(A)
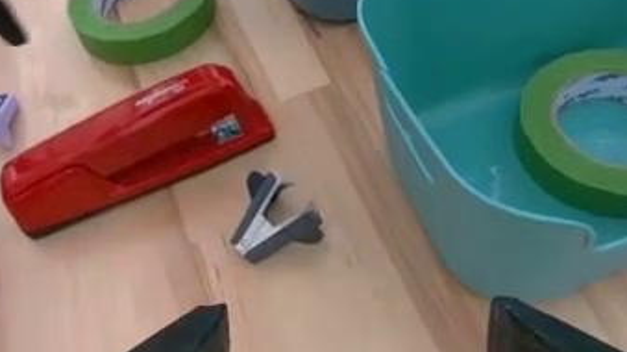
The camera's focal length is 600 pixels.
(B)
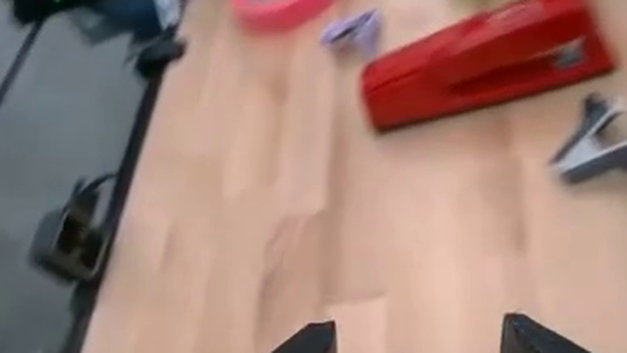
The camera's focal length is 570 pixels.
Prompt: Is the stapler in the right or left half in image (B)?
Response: Right.

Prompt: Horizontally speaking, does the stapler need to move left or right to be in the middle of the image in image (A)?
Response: Right.

